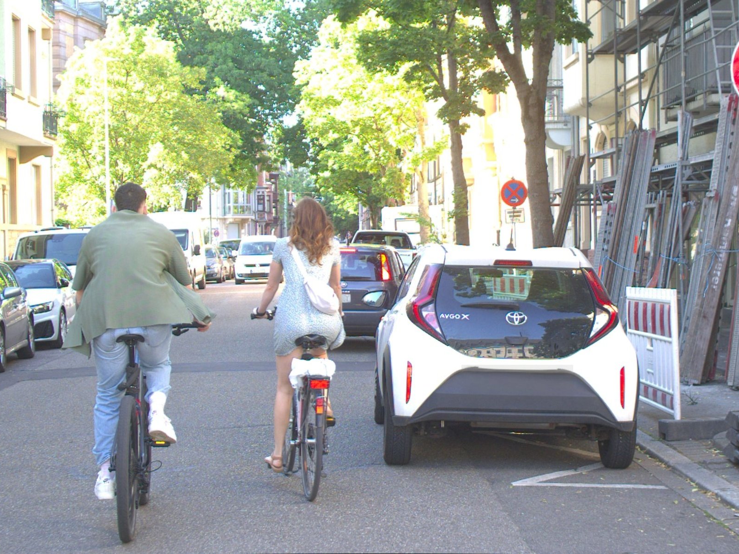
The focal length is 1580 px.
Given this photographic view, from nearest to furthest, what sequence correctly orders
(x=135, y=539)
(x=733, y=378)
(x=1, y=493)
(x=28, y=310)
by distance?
(x=135, y=539), (x=1, y=493), (x=733, y=378), (x=28, y=310)

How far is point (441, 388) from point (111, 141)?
5831 centimetres

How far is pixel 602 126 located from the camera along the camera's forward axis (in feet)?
124

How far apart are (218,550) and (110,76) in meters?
60.8

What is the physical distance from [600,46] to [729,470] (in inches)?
786

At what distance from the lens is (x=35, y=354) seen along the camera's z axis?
74.2 feet

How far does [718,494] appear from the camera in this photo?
9876 millimetres

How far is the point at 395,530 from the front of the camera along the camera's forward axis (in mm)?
8665

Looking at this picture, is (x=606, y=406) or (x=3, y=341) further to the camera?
(x=3, y=341)

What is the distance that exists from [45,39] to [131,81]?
26175 mm

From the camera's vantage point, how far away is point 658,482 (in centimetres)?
1060

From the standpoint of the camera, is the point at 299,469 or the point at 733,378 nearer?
the point at 299,469

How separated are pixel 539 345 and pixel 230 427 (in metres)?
3.86

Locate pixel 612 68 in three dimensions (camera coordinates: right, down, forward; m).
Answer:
(5.04, -4.31, 32.87)

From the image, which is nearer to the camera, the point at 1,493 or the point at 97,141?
the point at 1,493

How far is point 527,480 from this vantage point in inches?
416

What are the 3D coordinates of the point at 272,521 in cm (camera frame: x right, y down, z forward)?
(-55, 138, 900)

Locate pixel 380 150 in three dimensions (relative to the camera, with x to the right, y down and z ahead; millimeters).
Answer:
(527, -5742, 72129)

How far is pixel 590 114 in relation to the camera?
34449 mm

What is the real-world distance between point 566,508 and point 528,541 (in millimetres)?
1109

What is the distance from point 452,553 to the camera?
8034 millimetres

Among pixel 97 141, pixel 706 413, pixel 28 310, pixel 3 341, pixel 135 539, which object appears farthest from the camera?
pixel 97 141

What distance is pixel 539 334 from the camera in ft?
34.3
